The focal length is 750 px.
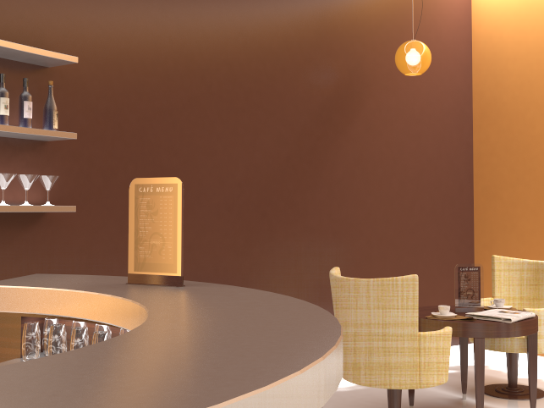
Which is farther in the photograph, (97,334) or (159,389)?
(97,334)

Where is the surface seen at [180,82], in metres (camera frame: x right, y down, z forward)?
(-0.65, -0.87, 5.33)

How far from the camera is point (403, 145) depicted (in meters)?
6.83

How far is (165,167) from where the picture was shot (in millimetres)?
5234

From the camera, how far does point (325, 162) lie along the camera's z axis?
6295mm

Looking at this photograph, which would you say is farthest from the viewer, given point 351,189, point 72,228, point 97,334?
point 351,189

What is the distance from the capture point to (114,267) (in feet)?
16.1

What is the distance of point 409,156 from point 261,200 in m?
1.72

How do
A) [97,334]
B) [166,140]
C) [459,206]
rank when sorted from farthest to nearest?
[459,206] → [166,140] → [97,334]

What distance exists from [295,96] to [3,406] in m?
5.14

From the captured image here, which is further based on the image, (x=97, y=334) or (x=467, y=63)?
(x=467, y=63)

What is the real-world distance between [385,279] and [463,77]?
3562 millimetres

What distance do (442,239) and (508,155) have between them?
985 millimetres

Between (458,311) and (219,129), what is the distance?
2.16 meters

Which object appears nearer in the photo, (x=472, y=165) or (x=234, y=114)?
(x=234, y=114)

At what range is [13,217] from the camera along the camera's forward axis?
4298 millimetres

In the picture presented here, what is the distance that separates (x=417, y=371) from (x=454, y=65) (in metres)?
3.74

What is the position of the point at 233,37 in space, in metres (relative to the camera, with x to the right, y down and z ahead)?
(-0.29, -1.27, 5.69)

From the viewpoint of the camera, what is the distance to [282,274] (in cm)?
600

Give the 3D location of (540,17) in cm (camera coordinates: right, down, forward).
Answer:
(240, -167, 662)

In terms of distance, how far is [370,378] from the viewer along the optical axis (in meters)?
4.44

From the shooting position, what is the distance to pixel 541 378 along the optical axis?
20.4 ft

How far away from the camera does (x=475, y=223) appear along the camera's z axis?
23.9 ft
